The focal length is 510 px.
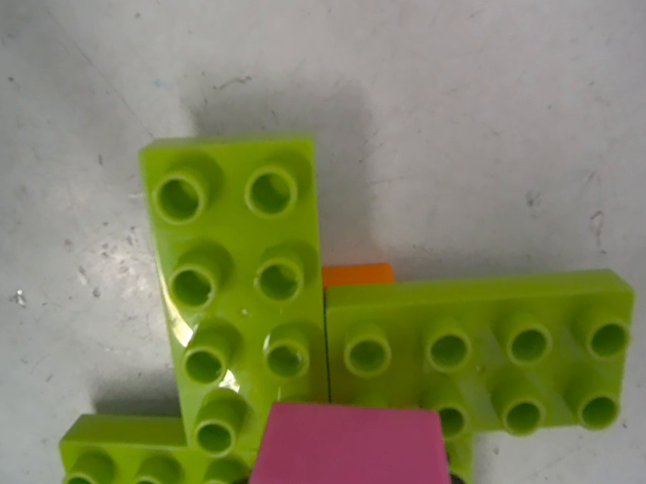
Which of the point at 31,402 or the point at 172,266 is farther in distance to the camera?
the point at 31,402

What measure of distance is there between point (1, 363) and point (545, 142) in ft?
0.455

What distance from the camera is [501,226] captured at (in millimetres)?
117

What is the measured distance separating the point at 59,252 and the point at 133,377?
0.034m

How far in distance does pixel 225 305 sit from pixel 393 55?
59 millimetres

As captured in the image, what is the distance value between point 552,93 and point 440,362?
5.9cm

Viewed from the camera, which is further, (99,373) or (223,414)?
(99,373)

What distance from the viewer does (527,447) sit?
139 millimetres

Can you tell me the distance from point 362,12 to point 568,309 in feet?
0.230

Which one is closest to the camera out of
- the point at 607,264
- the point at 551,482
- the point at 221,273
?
the point at 221,273

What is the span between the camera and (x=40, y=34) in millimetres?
105

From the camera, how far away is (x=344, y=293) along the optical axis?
4.19 inches

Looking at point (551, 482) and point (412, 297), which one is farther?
point (551, 482)

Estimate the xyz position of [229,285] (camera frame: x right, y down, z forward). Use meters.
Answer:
(-0.018, 0.008, 0.099)

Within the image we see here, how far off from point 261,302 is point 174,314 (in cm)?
1.8

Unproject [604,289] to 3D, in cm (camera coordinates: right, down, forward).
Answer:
(5.7, 0.9, 10.0)

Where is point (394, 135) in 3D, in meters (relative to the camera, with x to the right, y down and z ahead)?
(0.016, -0.022, 0.111)

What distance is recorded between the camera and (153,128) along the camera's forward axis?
0.111m

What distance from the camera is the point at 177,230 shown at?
3.79 inches

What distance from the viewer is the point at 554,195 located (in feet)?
0.376

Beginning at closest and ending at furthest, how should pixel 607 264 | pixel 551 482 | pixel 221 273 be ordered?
pixel 221 273
pixel 607 264
pixel 551 482

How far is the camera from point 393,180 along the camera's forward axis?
0.114 metres

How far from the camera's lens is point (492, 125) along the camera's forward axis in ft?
0.360
